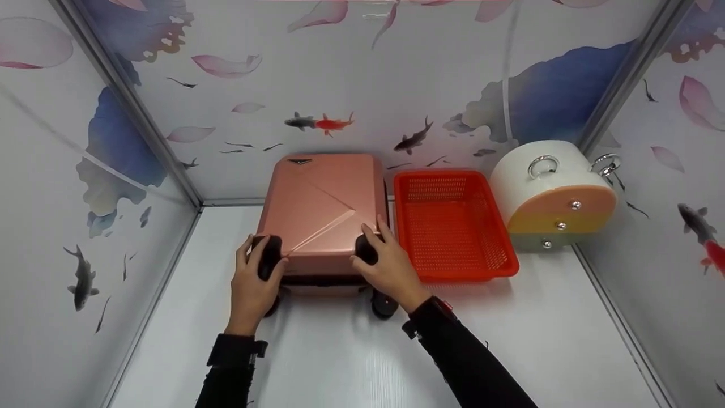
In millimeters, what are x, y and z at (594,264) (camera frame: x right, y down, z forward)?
(672, 172, 850)

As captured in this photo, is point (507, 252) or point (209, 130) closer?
point (507, 252)

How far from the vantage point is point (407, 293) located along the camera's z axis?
536 mm

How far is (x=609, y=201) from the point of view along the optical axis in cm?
67.3

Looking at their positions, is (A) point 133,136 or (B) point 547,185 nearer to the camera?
(B) point 547,185

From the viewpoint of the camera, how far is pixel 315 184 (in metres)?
0.744

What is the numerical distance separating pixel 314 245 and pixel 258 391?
0.329 metres

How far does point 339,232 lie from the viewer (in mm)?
652

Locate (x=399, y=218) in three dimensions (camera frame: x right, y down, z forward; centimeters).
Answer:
(11.3, 4.1, 80.0)

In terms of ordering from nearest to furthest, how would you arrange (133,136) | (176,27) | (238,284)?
(238,284), (176,27), (133,136)

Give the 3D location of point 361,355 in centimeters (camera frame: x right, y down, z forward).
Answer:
(1.0, 33.8, 66.8)

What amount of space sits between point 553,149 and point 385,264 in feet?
1.667

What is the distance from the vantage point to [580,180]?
0.660 meters

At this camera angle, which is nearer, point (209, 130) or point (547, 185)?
point (547, 185)

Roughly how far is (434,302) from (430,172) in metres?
0.499

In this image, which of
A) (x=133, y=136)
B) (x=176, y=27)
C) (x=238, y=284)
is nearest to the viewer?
(x=238, y=284)

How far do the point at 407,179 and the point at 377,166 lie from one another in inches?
6.20

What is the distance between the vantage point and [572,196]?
663 mm

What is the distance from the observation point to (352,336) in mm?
693

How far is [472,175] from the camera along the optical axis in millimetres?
913

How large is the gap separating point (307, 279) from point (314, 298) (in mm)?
101

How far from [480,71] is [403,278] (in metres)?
0.530

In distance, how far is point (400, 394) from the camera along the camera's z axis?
618 millimetres
